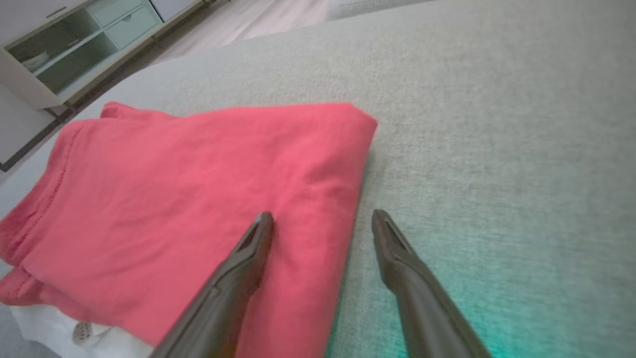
Comparing the spot at pixel (472, 114) with the spot at pixel (516, 251), the object at greater depth is the spot at pixel (472, 114).
A string stretched from the spot at pixel (509, 323) to the spot at pixel (378, 119) would measure 0.114 meters.
Of the two, the spot at pixel (260, 323) and the spot at pixel (378, 119), the one nearest the camera is the spot at pixel (260, 323).
The direct distance between the spot at pixel (472, 114) and the spot at pixel (271, 96) works out to 0.144 meters.
